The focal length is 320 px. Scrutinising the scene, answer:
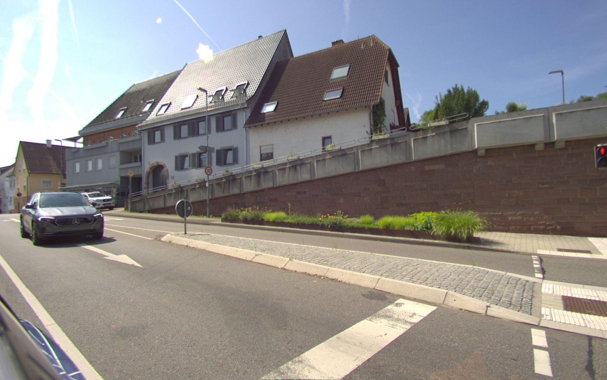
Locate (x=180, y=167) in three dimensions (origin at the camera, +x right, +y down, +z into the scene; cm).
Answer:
(-1081, -192, 2889)

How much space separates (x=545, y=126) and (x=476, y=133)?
2.21 metres

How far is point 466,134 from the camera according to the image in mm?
13199

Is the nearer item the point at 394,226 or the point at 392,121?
the point at 394,226

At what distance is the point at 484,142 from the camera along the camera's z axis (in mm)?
12642

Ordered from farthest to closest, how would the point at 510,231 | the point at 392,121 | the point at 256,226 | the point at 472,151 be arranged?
1. the point at 392,121
2. the point at 256,226
3. the point at 472,151
4. the point at 510,231

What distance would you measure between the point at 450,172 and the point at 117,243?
12.9 m

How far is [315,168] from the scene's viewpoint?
1697 cm

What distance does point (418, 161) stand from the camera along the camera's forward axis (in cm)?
1432

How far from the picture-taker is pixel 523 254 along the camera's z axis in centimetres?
866

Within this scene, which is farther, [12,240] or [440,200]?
[440,200]

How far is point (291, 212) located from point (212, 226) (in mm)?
4376

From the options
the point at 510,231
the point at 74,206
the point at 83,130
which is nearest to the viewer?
the point at 74,206

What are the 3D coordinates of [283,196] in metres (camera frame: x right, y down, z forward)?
(-0.91, 0.43, 18.14)

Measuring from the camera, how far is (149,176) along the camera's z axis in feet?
102

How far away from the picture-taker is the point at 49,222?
31.4 ft

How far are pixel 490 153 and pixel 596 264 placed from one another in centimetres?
658

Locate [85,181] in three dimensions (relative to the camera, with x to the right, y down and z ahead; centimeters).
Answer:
(-2426, -84, 3589)

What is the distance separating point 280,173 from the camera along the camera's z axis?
59.3ft

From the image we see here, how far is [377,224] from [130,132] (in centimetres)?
3179

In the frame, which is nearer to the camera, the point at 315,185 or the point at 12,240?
the point at 12,240

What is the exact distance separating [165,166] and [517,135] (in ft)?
89.9

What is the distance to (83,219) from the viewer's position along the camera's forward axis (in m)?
10.2
